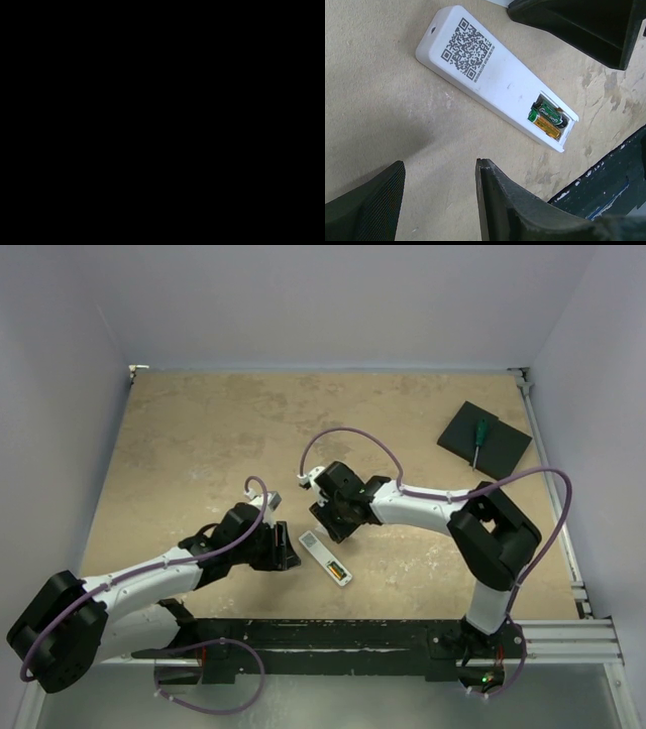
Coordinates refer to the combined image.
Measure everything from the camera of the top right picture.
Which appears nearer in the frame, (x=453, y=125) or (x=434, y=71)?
(x=434, y=71)

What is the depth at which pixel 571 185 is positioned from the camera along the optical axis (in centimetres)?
29.2

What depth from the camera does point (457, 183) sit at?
0.193m

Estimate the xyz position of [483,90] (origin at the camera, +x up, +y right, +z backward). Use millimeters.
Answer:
(18, -2, -161)

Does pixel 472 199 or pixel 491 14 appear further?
pixel 472 199

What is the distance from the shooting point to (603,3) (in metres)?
0.136

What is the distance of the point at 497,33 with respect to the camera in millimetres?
185

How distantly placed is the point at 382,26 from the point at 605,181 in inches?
11.98

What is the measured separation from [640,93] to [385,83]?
0.317m

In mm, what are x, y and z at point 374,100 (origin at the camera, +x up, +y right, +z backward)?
(11, -63, -141)

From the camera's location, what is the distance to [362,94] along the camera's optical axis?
0.137 metres

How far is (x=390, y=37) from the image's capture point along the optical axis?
0.457 ft

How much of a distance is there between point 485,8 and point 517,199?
131 mm

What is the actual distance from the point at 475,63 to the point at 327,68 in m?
0.080

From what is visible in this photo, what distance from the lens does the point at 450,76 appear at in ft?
0.482

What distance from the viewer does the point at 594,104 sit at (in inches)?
11.14

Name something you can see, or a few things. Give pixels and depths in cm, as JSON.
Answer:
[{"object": "remote control", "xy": [488, 69], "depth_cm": 16.0}]

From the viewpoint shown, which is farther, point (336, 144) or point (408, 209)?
point (408, 209)
